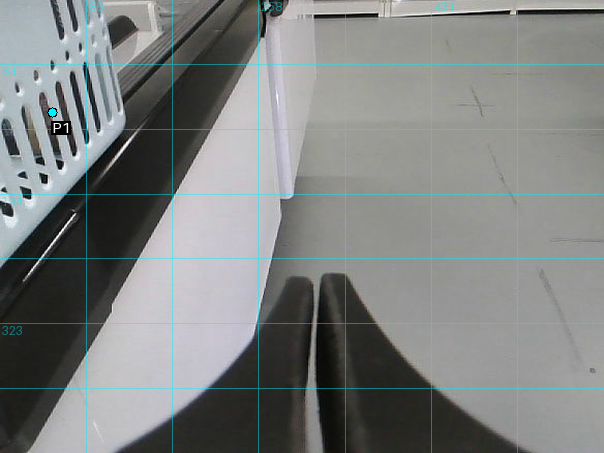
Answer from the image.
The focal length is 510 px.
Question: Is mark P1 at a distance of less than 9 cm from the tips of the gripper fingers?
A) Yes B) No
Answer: B

